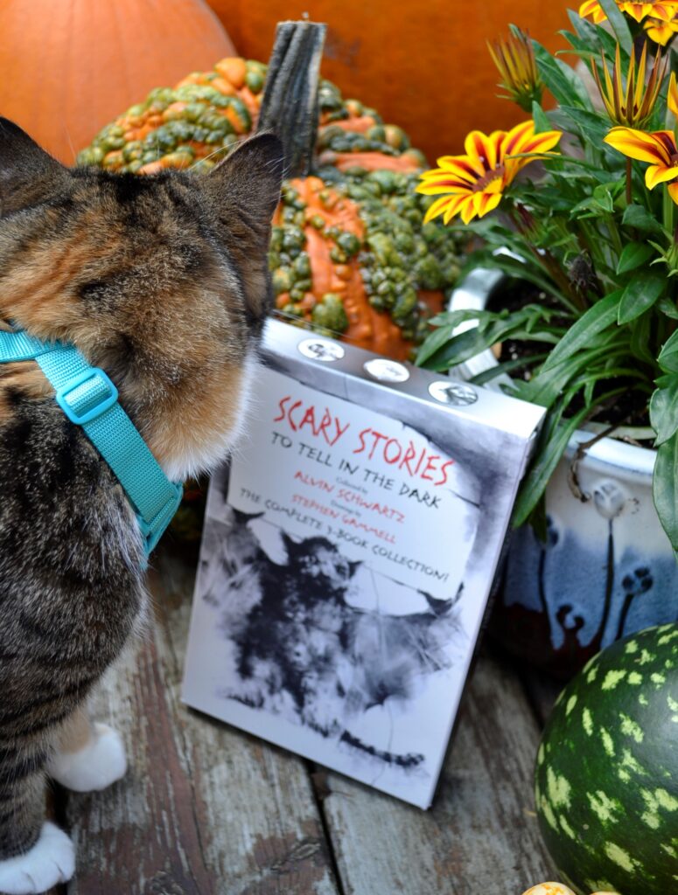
The length of the gourd stem is about 9.2 cm.
The distance between the camera and the gourd stem comes out to 91.3 cm.
The range from the camera to the green and orange gourd is 92.2 cm.
The gourd stem measures 3.0 cm across.
